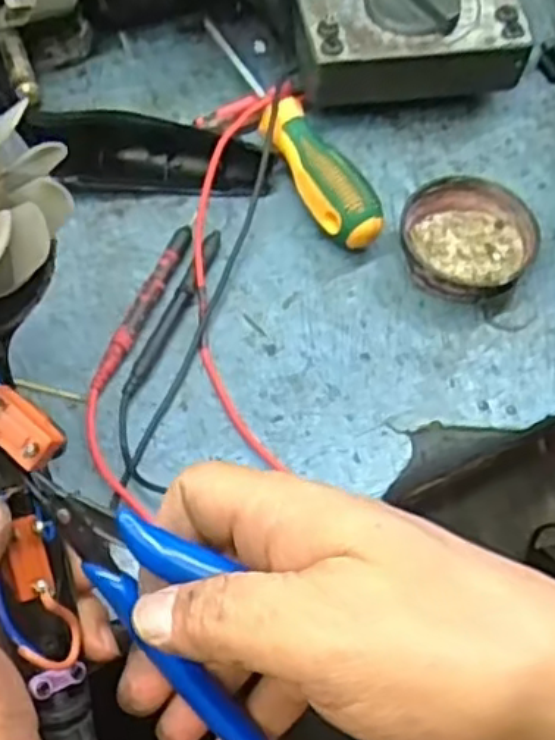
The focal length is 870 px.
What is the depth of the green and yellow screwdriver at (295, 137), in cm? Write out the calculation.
Opposite edges: (205, 19), (364, 249)
Actual span across the view ≈ 14.2 cm
Apparent span = sqrt((364 - 205)^2 + (249 - 19)^2) = 280 px
Distance from the camera = focal length * actual span / apparent span = 870 * 14.2 / 280 = 44.1 cm
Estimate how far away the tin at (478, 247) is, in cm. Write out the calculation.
Opposite edges: (399, 238), (540, 238)
Actual span across the view ≈ 6.8 cm
Apparent span = 540 - 399 = 141 px
Distance from the camera = focal length * actual span / apparent span = 870 * 6.8 / 141 = 42.0 cm
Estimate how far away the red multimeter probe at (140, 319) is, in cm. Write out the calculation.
Opposite edges: (189, 225), (92, 392)
Actual span across the view ≈ 9.3 cm
Apparent span = sqrt((189 - 92)^2 + (392 - 225)^2) = 193 px
Distance from the camera = focal length * actual span / apparent span = 870 * 9.3 / 193 = 41.9 cm
